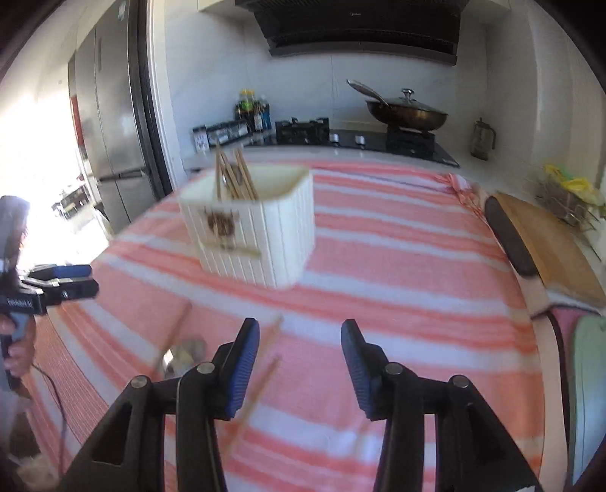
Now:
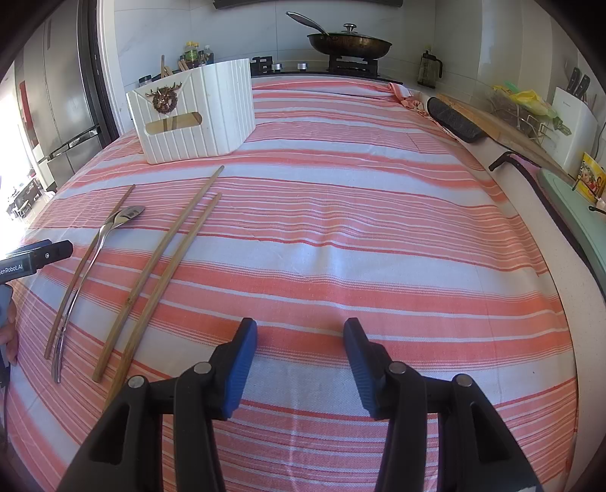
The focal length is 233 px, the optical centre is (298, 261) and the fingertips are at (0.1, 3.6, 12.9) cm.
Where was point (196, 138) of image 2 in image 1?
[254, 269]
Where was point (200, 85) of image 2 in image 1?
[260, 222]
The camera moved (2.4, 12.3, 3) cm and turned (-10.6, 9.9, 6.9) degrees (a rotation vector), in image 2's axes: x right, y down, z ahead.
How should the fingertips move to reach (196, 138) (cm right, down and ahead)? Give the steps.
Same point in image 1: (254, 269)
Lens distortion: too large to triangulate
Depth ≈ 24.4 cm
Right of the camera ≈ -13.0 cm
Down from the camera ≈ -15.6 cm
From the fingertips = (right, down, depth) - fingertips = (-13.0, -15.6, 24.4) - (0.1, 3.6, 12.9) = (-13.1, -19.2, 11.5) cm
If I closed now, would that point be between the fingertips? no
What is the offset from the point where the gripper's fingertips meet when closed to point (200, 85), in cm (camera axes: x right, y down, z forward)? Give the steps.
Same point in image 1: (260, 222)
Lens distortion: too large to triangulate
Depth ≈ 18.7 cm
Right of the camera ≈ -11.0 cm
Down from the camera ≈ -19.7 cm
From the fingertips = (right, down, depth) - fingertips = (-11.0, -19.7, 18.7) - (0.1, 3.6, 12.9) = (-11.1, -23.3, 5.8) cm
If I closed now, would that point be between the fingertips? no
